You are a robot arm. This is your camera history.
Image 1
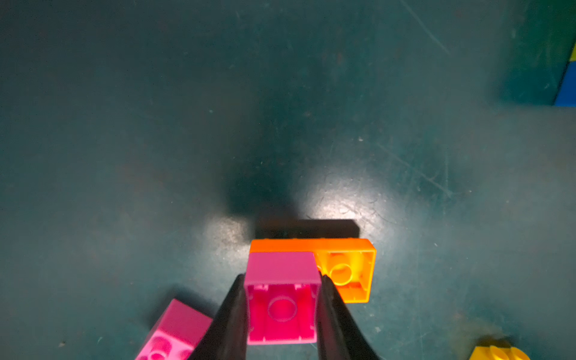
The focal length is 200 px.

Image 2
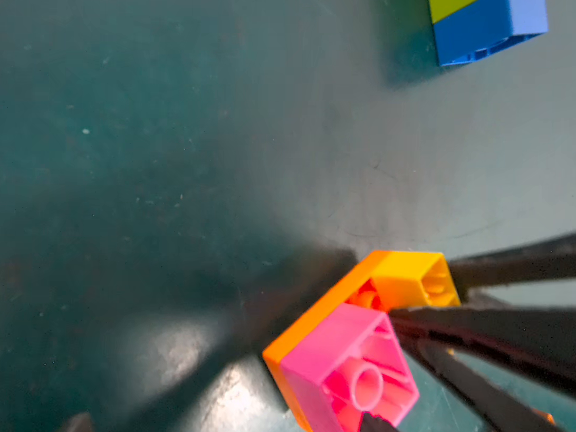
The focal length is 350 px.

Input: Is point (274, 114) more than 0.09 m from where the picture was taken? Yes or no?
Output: yes
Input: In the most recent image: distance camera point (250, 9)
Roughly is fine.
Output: 0.12 m
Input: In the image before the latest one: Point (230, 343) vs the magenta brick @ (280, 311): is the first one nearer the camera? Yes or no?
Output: yes
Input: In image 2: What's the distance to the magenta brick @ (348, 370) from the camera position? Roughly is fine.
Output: 0.11 m
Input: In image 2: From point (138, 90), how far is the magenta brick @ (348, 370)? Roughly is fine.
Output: 0.10 m
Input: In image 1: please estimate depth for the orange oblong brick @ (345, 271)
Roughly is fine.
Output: 0.10 m
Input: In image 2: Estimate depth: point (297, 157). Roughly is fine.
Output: 0.13 m
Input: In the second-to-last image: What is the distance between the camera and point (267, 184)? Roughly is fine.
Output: 0.10 m
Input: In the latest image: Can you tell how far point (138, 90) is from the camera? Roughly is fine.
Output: 0.10 m
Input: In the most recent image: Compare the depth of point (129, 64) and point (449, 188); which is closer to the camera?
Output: point (129, 64)
